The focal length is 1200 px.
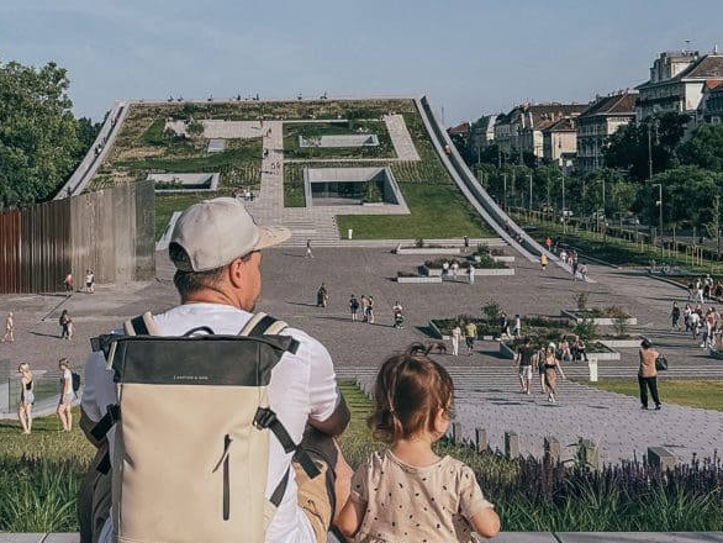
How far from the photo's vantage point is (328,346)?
107ft

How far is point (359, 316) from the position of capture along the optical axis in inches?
1495

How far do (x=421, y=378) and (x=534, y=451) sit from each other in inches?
407

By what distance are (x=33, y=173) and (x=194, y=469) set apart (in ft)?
210

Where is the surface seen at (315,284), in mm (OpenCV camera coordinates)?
(-1745, 482, 45082)

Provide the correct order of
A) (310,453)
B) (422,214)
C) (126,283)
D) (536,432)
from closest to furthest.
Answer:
(310,453) < (536,432) < (126,283) < (422,214)

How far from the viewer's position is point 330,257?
173 feet

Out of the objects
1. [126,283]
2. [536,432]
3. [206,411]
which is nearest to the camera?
[206,411]

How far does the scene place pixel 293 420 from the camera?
3.64 meters

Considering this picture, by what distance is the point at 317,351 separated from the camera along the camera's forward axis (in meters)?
3.67

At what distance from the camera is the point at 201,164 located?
250 ft

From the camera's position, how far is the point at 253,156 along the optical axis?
79.1 metres

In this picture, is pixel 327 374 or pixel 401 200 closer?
pixel 327 374

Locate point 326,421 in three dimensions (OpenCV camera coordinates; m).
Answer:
(-0.11, 0.47, 3.82)

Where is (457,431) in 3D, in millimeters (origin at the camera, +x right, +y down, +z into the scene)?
(1234, 2075, 15929)

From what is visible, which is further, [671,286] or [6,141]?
[6,141]

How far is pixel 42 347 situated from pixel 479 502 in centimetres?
2850

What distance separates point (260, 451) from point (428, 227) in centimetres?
5677

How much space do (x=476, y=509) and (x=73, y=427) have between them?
15844mm

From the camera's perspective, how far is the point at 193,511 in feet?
11.3

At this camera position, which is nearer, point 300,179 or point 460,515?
point 460,515

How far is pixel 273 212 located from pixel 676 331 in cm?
3155

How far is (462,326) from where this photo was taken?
35261 millimetres
